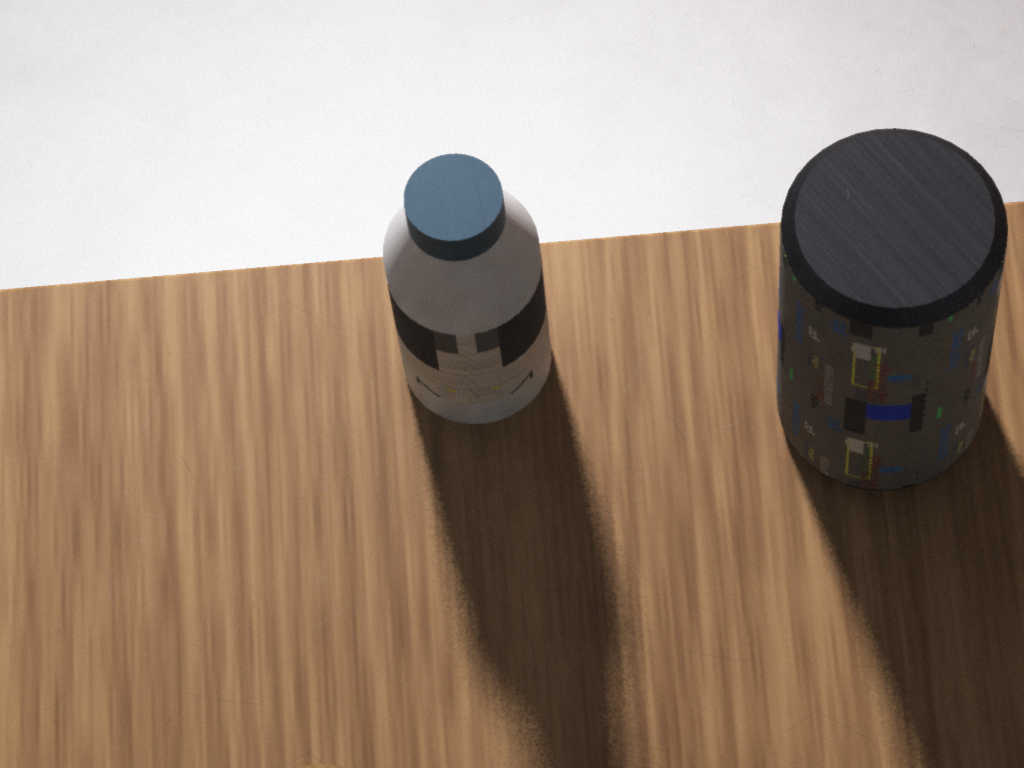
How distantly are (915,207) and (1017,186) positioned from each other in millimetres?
1201

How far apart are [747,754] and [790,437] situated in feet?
0.345

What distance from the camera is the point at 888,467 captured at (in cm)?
107.7

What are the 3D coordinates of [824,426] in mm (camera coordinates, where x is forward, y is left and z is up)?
(1065, -97, -13)

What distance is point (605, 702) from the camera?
1071mm

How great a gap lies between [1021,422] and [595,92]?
1.152 m

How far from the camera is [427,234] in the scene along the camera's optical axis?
1025mm

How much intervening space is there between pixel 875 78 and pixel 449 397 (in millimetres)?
1171

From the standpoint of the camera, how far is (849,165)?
1010mm

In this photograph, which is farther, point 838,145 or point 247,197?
point 247,197

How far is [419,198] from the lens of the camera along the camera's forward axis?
1031 mm

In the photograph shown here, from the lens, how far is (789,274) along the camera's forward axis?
1.006 meters

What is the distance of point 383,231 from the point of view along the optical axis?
2197mm

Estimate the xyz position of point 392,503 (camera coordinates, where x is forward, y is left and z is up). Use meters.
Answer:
(1.105, 0.038, -0.038)

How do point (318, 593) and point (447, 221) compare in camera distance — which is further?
point (318, 593)

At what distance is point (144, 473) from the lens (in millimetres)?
1115

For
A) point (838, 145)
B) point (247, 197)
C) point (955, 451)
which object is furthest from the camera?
point (247, 197)
